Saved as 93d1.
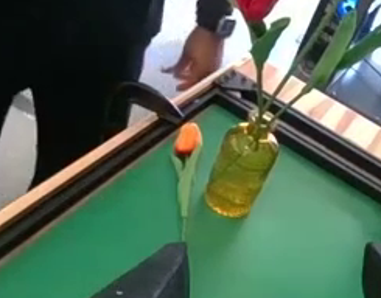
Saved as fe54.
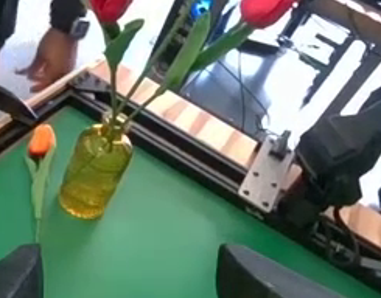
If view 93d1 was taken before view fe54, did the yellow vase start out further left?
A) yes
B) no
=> B) no
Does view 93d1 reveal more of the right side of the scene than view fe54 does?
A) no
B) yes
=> A) no
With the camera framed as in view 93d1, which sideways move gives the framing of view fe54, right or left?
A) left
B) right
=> B) right
